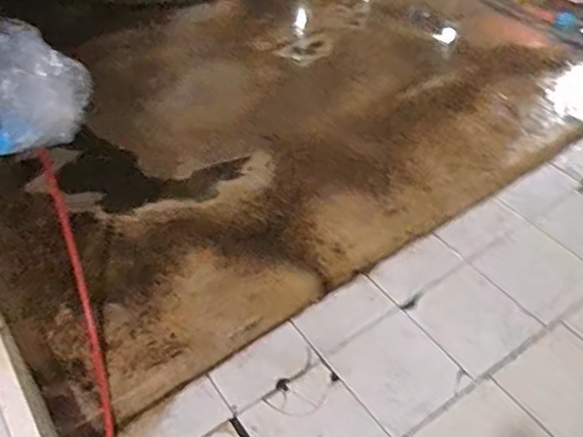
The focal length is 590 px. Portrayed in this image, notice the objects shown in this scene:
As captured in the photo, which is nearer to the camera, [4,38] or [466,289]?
[4,38]

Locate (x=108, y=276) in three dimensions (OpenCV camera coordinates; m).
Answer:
(-0.561, 0.177, 1.773)

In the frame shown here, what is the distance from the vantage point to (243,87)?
7.937ft

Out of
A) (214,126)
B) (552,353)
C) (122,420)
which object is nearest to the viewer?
(122,420)

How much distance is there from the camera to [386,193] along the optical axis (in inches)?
83.57

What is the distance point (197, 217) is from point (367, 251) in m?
0.582

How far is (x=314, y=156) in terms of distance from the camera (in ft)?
7.234

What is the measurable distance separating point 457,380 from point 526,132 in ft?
3.662

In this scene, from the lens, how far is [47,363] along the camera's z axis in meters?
1.603

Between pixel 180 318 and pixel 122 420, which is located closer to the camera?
pixel 122 420

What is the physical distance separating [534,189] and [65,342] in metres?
1.662

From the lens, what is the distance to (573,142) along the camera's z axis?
7.657ft

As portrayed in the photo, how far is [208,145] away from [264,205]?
38.1cm

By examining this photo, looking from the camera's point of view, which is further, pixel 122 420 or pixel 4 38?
pixel 122 420

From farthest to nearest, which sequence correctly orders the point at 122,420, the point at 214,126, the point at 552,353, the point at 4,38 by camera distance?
the point at 214,126 > the point at 552,353 > the point at 122,420 > the point at 4,38

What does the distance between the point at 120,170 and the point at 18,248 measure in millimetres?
537

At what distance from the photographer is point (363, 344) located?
1.717 m

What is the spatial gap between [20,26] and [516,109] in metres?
1.854

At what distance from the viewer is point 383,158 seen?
225.7 centimetres

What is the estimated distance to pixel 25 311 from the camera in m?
1.667

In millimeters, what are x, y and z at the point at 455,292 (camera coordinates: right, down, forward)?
(498, 226, 1876)

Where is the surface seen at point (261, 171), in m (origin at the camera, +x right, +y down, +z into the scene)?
(-0.111, -0.169, 2.114)

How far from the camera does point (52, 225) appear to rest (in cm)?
181.2
